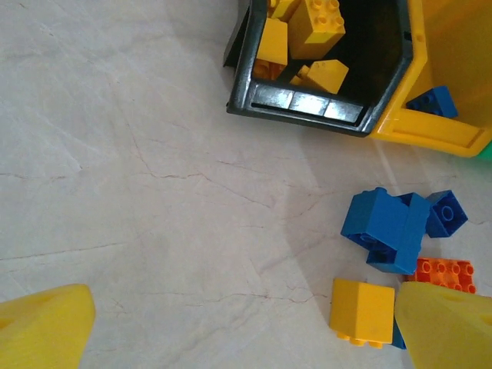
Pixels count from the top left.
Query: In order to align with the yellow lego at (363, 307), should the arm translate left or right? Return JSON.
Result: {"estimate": "right"}
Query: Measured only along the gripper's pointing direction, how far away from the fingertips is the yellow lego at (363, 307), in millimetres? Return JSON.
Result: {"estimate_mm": 83}
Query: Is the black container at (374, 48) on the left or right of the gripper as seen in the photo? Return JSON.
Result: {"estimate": "right"}
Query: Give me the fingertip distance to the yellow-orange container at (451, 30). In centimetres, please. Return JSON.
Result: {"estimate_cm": 36.8}
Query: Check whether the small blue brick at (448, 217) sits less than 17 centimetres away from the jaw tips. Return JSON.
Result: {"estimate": false}
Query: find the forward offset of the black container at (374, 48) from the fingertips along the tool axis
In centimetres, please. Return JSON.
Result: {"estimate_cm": 19.5}
